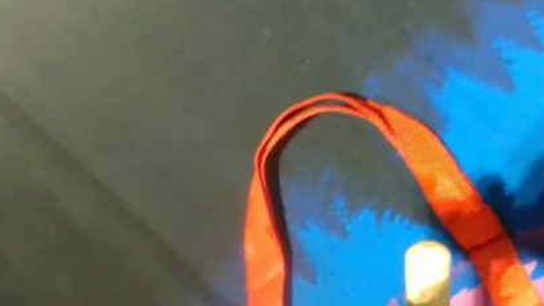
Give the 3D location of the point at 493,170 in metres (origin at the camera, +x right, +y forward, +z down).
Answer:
(0.123, 0.322, 0.009)

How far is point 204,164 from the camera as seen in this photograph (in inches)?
15.09

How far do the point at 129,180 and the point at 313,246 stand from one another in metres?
0.13

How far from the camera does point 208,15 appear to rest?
1.176 ft

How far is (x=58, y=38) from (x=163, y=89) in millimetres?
77

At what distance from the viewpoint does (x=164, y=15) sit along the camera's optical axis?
0.37 metres

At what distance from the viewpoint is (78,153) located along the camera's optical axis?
0.41m

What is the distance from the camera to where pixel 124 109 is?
39.3 centimetres

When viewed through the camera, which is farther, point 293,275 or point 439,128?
point 293,275

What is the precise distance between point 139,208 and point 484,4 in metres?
0.25

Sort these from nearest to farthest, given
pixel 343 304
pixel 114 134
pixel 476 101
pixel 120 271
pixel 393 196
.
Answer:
1. pixel 476 101
2. pixel 393 196
3. pixel 343 304
4. pixel 114 134
5. pixel 120 271

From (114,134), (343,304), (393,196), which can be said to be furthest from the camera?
(114,134)

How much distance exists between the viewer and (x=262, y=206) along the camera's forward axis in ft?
1.21

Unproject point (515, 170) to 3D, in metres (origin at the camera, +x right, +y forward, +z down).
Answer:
(0.134, 0.317, 0.009)

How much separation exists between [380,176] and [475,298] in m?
0.09

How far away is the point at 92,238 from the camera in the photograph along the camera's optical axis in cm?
42.7

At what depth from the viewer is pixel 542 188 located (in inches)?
12.39

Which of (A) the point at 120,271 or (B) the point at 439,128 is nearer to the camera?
(B) the point at 439,128

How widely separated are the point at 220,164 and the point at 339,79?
9.5 cm

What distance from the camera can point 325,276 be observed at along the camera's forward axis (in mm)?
374

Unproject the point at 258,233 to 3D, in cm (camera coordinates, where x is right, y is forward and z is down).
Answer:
(-0.9, 37.5, 5.1)

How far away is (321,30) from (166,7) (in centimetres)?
9.6

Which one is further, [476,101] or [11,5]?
[11,5]
